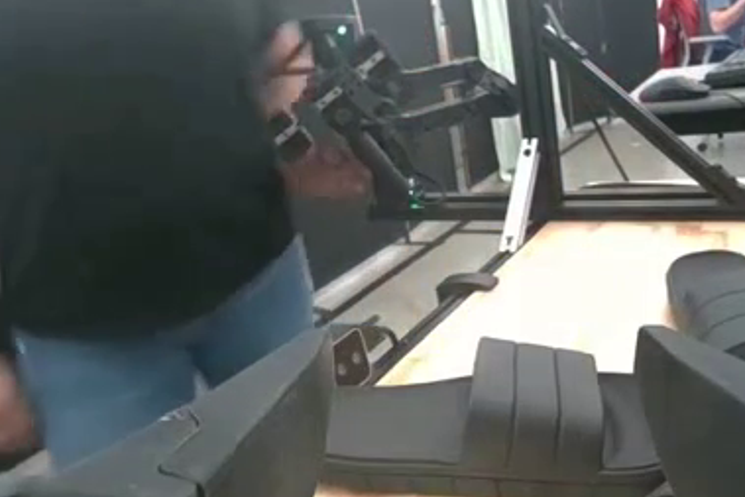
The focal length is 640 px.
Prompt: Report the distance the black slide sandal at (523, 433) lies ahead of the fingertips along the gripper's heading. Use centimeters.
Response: 20.0 centimeters ahead.

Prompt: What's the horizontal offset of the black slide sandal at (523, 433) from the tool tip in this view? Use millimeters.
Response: Estimate: 43 millimeters right.

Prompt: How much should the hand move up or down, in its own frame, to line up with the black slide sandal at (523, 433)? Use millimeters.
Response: It's 172 millimeters down in the gripper's frame.

